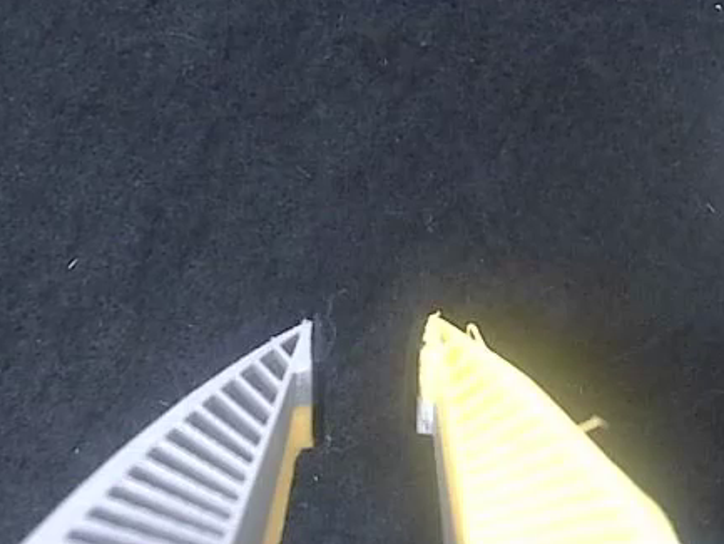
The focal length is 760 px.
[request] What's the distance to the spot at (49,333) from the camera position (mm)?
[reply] The camera sees the spot at (49,333) at a depth of 187 millimetres.
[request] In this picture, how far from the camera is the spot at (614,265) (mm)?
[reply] The camera depth at the spot at (614,265) is 196 millimetres.
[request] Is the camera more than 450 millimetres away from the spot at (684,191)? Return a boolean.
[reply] False
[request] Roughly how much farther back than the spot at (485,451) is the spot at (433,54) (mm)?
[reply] The offset in depth of the spot at (433,54) relative to the spot at (485,451) is 98 millimetres.
